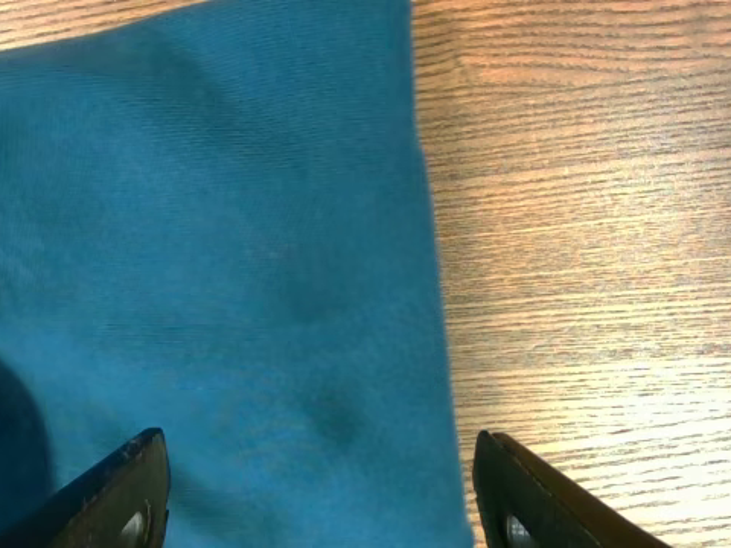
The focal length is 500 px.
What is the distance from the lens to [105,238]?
155 millimetres

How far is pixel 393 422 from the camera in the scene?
173 mm

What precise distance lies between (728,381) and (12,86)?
10.07 inches

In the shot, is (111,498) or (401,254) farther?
(401,254)

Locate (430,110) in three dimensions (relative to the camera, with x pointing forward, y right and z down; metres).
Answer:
(0.157, 0.020, -0.052)

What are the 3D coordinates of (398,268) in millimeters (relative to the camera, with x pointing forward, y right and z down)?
(164, 10, -2)

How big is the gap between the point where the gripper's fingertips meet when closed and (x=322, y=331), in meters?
0.07

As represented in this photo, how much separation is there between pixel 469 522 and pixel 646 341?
8.9 centimetres

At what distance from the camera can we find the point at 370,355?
0.550 ft

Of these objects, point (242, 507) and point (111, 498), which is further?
point (242, 507)

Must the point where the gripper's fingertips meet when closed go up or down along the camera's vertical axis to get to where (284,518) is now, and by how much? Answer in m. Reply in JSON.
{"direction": "down", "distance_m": 0.053}

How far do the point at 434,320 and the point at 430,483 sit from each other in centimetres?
5.9

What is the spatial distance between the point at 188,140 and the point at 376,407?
0.11m

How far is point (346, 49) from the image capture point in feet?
0.49

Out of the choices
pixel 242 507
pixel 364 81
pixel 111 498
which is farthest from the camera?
pixel 242 507

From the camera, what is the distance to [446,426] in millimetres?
175

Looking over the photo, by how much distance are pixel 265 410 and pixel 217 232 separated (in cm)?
6.3

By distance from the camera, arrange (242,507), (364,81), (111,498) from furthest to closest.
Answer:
(242,507), (364,81), (111,498)

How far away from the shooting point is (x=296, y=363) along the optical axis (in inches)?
6.54

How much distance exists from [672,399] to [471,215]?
0.10 metres

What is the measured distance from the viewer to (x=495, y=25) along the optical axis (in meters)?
0.15

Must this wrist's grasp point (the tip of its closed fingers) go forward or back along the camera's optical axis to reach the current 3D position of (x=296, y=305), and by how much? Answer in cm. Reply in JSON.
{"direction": "forward", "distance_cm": 6.8}

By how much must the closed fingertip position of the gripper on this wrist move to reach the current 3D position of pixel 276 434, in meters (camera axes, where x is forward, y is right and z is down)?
(0.075, -0.024, 0.021)

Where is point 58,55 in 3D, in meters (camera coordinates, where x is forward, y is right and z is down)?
(0.145, -0.095, -0.068)

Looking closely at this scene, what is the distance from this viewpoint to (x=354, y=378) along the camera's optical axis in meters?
0.17

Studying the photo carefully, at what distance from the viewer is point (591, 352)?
17.5cm

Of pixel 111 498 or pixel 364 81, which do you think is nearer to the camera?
pixel 111 498
